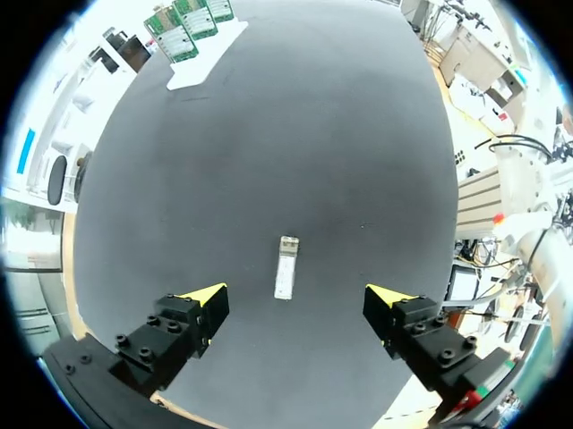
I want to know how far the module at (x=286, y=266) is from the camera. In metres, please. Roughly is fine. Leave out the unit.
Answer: 0.16
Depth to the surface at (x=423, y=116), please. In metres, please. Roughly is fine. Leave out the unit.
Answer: 0.18
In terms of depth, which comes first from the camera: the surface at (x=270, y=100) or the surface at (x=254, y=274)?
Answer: surface at (x=254, y=274)
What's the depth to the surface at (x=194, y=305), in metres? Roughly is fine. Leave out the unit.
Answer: 0.07
